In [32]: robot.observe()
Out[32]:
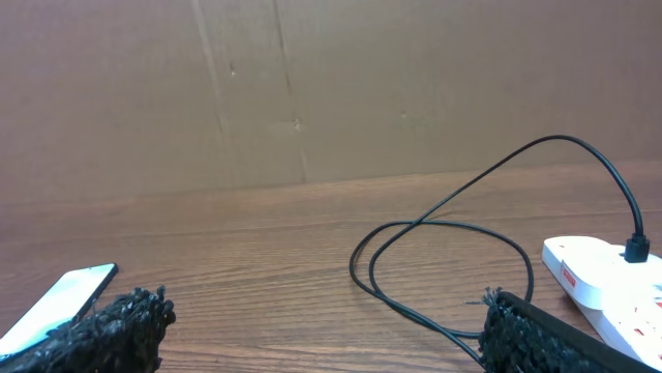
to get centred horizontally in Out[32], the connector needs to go left.
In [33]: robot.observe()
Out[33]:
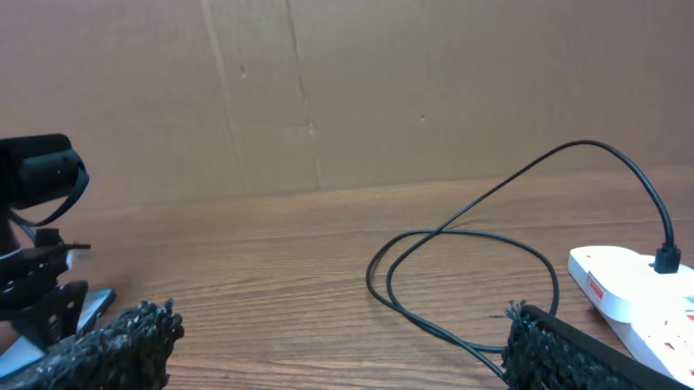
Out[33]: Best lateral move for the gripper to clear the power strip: left.
